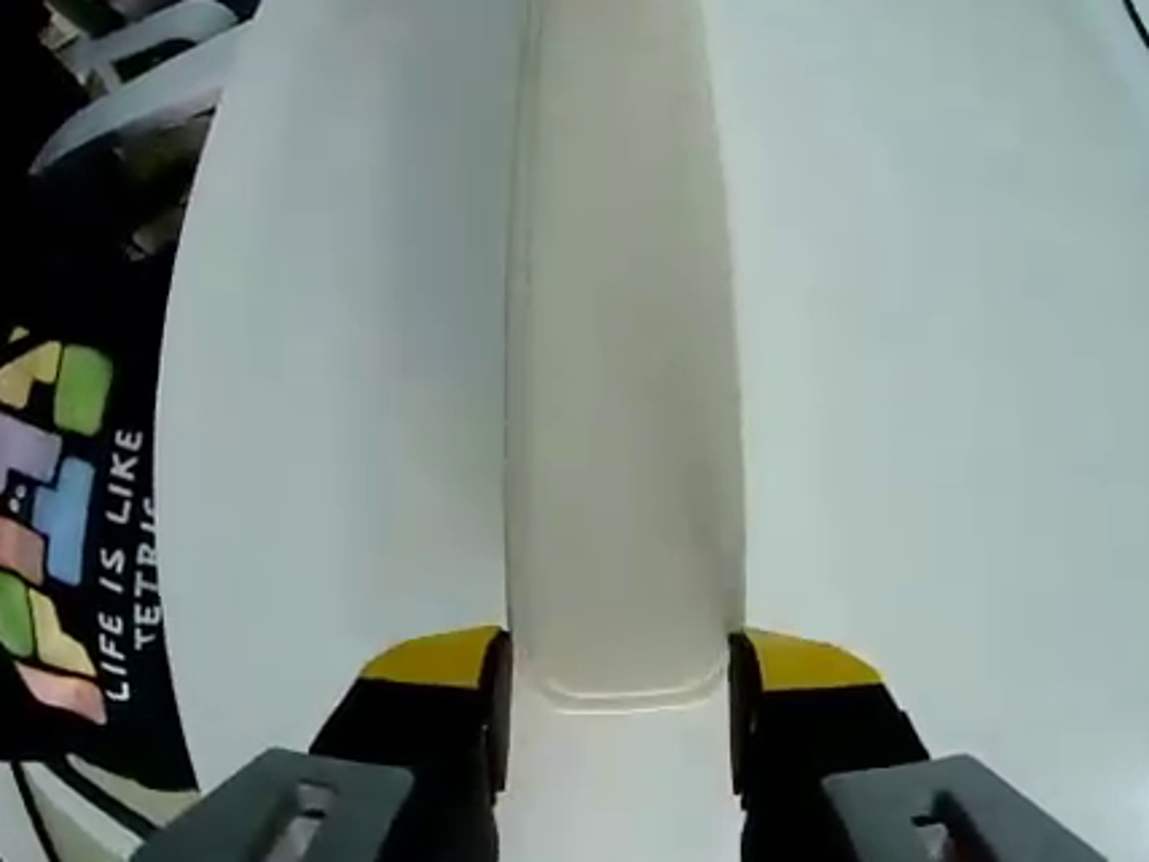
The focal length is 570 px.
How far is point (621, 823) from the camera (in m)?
0.135
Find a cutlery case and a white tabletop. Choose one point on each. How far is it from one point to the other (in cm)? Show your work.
Cutlery case: at (624, 315), depth ~ 13.1 cm
White tabletop: at (954, 328), depth ~ 16.9 cm
Gap in the image plane ~ 11.2 cm
Depth gap = 16.9 - 13.1 = 3.8 cm
Distance = sqrt(gap in the image plane**2 + depth gap**2) = sqrt(11.2**2 + 3.8**2) = 11.8 cm
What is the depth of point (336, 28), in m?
0.181
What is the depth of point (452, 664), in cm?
8.7
